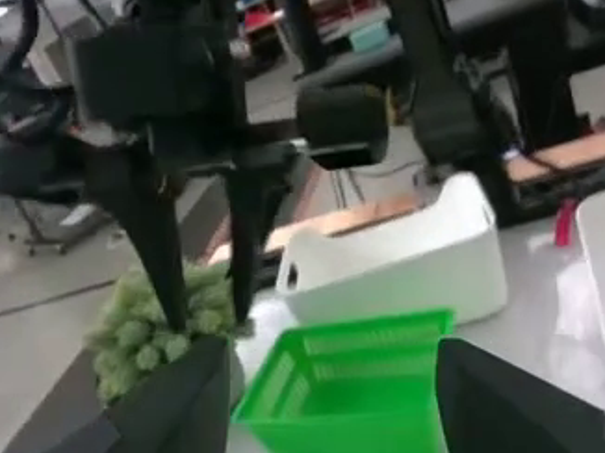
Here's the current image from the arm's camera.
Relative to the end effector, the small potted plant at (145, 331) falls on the left.
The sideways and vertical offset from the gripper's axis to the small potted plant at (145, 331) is 4.8 in to the left and 6.7 in down.
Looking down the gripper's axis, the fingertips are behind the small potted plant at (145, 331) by 13.6 in.
